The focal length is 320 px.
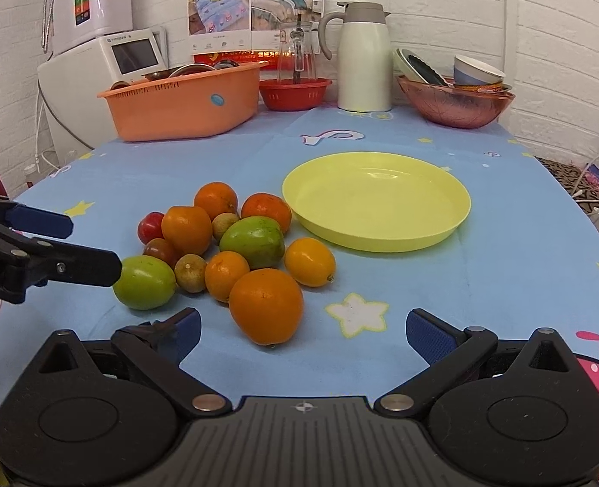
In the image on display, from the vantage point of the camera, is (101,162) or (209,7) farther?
(209,7)

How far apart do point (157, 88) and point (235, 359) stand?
48.2 centimetres

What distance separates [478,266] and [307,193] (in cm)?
17.8

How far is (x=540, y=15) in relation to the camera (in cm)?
45.6

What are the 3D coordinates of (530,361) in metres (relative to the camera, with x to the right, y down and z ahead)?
(0.058, 0.031, 0.062)

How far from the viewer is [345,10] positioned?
56.7cm

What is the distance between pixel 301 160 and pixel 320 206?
0.130 meters

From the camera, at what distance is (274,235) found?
0.219 metres

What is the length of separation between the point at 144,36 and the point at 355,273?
957mm

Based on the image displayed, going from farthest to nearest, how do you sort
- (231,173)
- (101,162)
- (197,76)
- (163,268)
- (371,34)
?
(371,34) → (101,162) → (197,76) → (231,173) → (163,268)

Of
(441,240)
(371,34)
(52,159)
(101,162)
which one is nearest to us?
(441,240)

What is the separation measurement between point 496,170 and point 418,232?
225 millimetres

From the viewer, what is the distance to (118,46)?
2.133 ft

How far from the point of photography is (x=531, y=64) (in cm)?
54.3

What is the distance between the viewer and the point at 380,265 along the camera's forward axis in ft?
0.758

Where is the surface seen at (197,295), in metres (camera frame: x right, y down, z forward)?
(-0.070, 0.036, 0.212)

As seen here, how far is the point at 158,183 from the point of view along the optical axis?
0.380m

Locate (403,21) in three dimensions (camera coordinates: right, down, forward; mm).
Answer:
(249, -530, 604)

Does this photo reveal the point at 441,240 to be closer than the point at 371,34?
Yes

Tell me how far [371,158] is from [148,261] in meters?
0.277

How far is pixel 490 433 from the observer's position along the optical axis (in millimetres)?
42

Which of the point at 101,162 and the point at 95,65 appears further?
the point at 95,65

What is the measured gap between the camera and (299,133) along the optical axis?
1.696 feet
